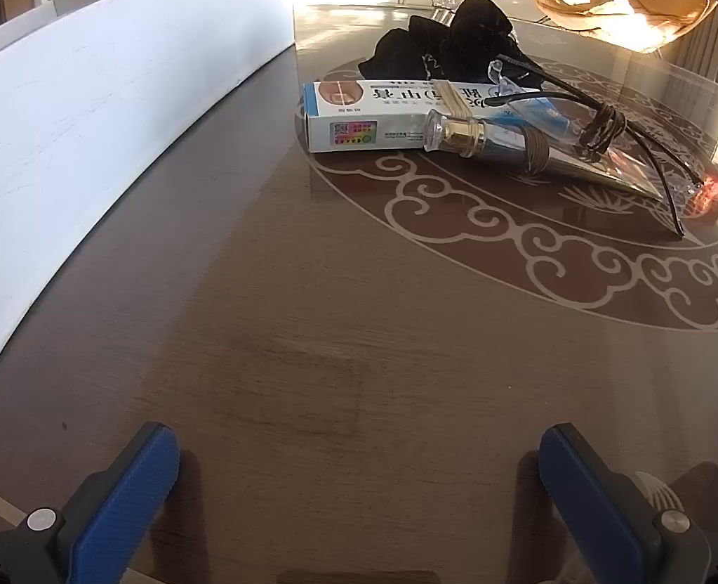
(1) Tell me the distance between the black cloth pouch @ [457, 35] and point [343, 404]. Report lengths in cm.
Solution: about 22.4 cm
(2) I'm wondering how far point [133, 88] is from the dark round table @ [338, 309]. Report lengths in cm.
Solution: about 17.3 cm
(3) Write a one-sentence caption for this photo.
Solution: A gripper reaches over a brown wooden table with a small box, a pair of glasses and a black cloth item at the far side.
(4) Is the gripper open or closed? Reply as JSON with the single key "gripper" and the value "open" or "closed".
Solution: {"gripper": "open"}
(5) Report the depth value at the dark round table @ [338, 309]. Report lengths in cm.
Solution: about 15.8 cm
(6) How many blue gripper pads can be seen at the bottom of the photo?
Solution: Two pads
